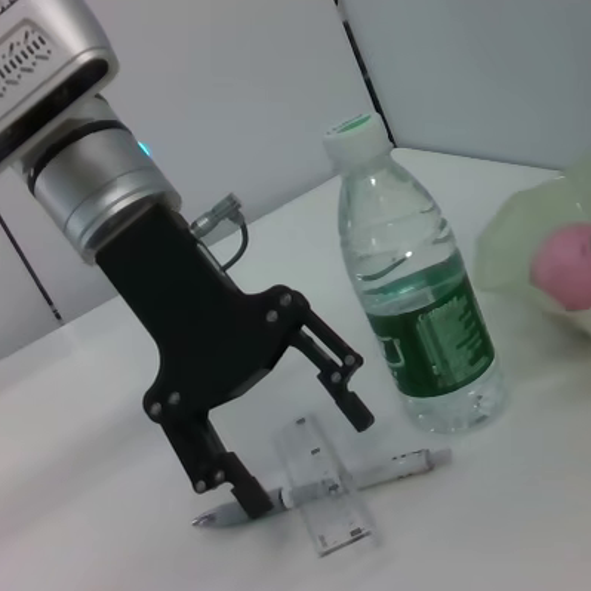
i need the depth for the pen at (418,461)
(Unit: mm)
The camera is 472 mm from the pen at (418,461).
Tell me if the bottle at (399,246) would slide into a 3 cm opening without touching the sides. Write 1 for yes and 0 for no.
0
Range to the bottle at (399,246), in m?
I'd estimate 0.451 m.
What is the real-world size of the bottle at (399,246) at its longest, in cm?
About 17.9 cm, I think.
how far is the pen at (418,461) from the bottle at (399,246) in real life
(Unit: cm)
Around 11.5 cm.
